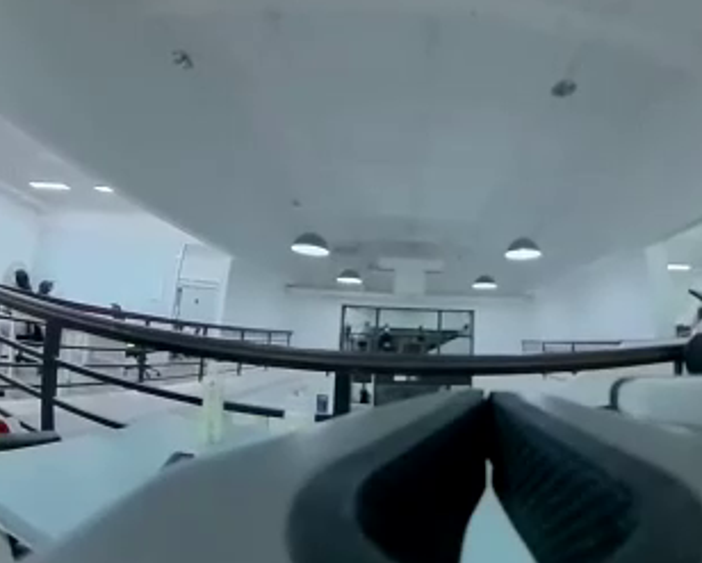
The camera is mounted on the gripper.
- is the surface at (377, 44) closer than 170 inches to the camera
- yep
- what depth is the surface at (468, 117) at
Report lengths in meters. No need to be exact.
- The camera is 3.49 meters from the surface at (468, 117).
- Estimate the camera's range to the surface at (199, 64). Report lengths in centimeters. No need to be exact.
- It's about 348 centimeters away.
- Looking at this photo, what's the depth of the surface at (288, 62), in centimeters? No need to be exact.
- The camera is 327 centimeters from the surface at (288, 62).
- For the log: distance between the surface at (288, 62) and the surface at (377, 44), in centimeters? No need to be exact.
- About 100 centimeters apart.
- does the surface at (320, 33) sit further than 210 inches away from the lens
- nope
